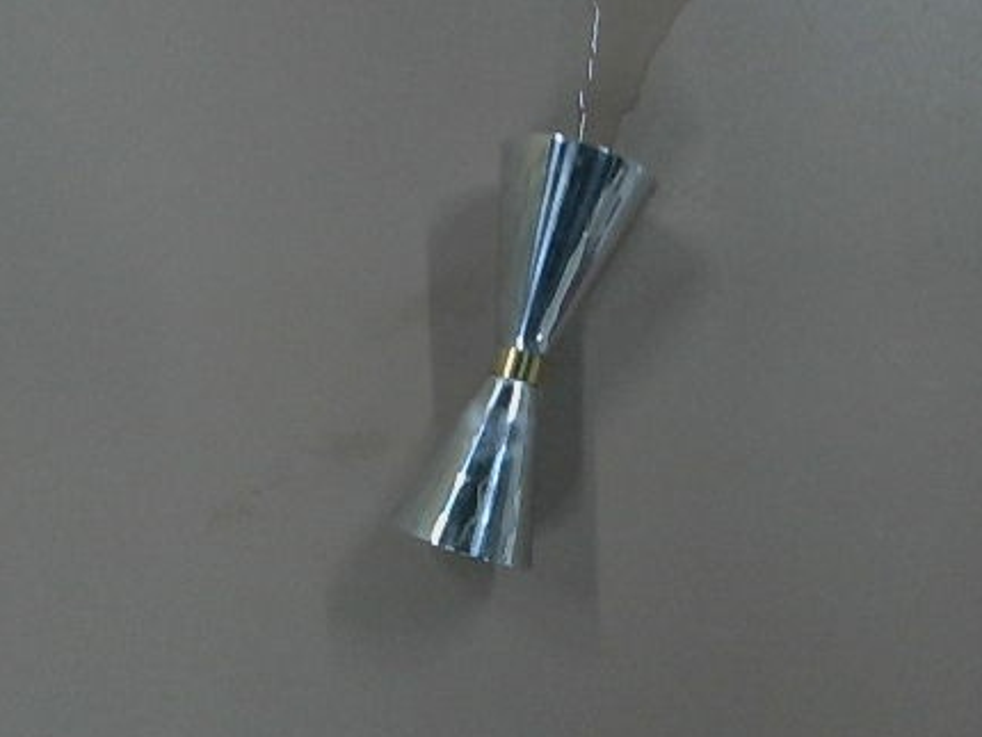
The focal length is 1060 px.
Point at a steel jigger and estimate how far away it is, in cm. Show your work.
Pixel: (574, 192)
Endpoints: (454, 550), (587, 145)
Span in the image = √((587 − 454)² + (550 − 145)²) = 426 px
True span ≈ 11.7 cm
Depth = focal length × true span ÷ span in the image = 1060 × 11.7 ÷ 426 = 29.1 cm
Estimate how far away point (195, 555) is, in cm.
31.1
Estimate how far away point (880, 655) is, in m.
0.316
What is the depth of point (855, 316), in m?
0.333
